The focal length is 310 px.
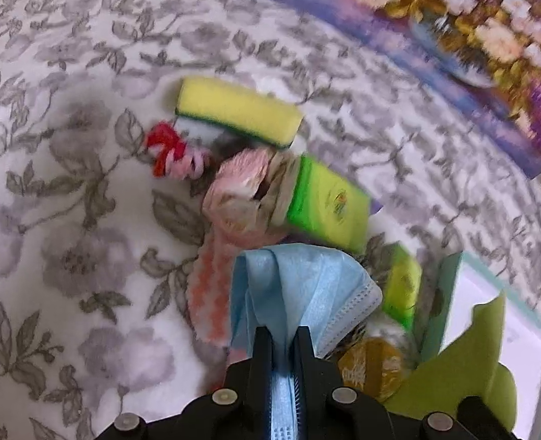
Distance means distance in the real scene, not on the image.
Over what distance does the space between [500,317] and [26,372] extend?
320mm

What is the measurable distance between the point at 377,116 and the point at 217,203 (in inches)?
9.02

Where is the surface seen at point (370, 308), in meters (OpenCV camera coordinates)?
(0.049, 0.042, 0.142)

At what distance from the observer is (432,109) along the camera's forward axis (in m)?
0.389

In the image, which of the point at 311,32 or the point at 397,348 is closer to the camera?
the point at 397,348

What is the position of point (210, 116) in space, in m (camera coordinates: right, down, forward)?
(-0.043, -0.076, 0.216)

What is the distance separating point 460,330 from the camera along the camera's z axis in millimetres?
258

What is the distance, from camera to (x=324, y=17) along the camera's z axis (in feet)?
1.292

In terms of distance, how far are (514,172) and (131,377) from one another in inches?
23.79

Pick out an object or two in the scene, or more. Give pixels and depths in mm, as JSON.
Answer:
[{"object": "floral-clothed table", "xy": [25, 191], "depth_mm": 196}, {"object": "light blue face mask", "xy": [294, 293], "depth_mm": 121}, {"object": "green sponge pack", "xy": [328, 207], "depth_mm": 189}, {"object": "green cloth", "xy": [467, 364], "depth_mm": 149}, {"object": "yellow sponge", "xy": [236, 110], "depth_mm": 216}, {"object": "pink knitted cloth", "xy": [233, 196], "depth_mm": 196}]

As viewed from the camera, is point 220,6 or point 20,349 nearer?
point 20,349

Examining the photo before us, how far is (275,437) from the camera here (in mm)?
105

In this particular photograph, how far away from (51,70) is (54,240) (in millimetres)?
199

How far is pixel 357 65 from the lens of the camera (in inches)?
14.69

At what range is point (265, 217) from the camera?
197 mm

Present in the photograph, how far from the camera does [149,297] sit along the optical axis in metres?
0.197

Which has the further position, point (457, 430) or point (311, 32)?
point (311, 32)

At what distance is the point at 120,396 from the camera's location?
0.164 m
